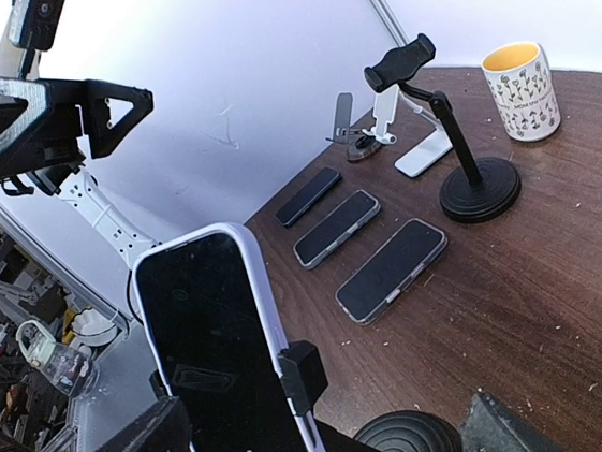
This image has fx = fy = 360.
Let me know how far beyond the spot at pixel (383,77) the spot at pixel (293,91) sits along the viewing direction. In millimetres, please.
The gap is 474 mm.
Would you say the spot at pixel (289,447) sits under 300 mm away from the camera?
yes
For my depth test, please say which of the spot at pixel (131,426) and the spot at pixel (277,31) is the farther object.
The spot at pixel (277,31), I'd say.
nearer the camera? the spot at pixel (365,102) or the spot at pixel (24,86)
The spot at pixel (24,86), it seems.
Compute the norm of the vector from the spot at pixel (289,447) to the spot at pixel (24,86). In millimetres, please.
That's roughly 224 mm.
